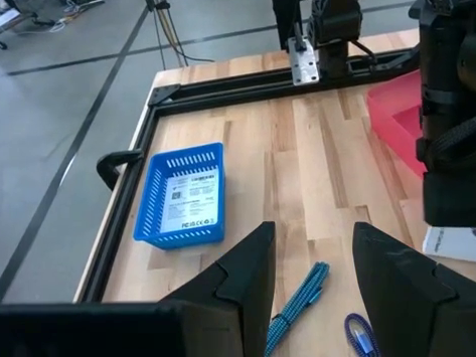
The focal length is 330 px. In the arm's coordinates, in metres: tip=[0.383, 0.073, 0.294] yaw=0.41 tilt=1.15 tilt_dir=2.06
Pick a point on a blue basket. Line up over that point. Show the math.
Blue basket: pixel (183, 194)
Spot straight below the gripper: below the picture
Offset right in the picture ≈ -0.212 m
Offset up in the picture ≈ 0.272 m
Picture right, in the arm's axes = (cos(yaw), sin(yaw)) = (cos(0.41), sin(0.41)) = (0.917, 0.399)
Picture up, in the arm's axes = (-sin(yaw), cos(yaw)) = (-0.399, 0.917)
Move = offset right × picture right + offset up × picture up = -0.212 × (0.917, 0.399) + 0.272 × (-0.399, 0.917) = (-0.303, 0.165) m
Target = tip + move = (0.383, 0.073) + (-0.303, 0.165) = (0.080, 0.238) m
Distance to move = √((-0.303)² + 0.165²) = 0.345 m
Lined up to begin with (within 0.02 m)? 0.345 ≥ 0.02, so no
